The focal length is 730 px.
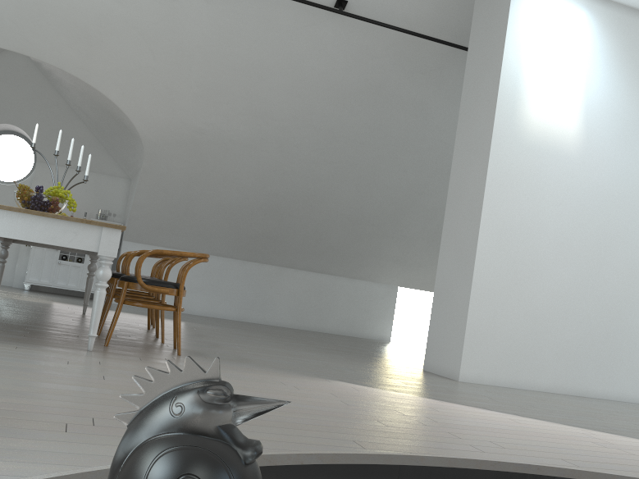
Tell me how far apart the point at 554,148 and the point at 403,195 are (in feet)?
11.4

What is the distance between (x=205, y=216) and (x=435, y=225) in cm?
334

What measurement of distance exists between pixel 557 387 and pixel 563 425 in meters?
2.39

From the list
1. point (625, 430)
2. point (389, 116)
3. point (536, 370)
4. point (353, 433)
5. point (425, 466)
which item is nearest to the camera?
point (425, 466)

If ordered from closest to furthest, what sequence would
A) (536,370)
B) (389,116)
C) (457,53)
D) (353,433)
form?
(353,433), (536,370), (457,53), (389,116)

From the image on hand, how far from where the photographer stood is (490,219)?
258 inches

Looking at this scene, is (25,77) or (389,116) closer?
(389,116)

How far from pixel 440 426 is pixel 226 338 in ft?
12.8

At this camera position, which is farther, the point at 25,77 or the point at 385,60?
the point at 25,77

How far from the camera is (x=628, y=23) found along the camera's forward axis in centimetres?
710

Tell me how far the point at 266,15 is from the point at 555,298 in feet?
13.6

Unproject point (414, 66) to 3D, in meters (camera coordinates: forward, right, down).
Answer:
(8.36, 1.10, -2.00)

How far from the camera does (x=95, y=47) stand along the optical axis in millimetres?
7902

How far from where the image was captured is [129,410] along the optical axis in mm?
2854

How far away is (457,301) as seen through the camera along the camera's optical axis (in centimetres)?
667

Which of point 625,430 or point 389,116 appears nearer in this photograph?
point 625,430

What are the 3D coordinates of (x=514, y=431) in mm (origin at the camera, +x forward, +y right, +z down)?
(3867, 1040, 1025)

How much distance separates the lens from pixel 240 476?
1.49m

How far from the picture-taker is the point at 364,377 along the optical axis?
5.49m

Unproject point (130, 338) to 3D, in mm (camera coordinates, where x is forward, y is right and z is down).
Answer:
(5737, -1486, 776)

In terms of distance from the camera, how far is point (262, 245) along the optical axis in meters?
10.8

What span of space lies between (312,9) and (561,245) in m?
3.54

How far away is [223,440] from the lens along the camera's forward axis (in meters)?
1.52
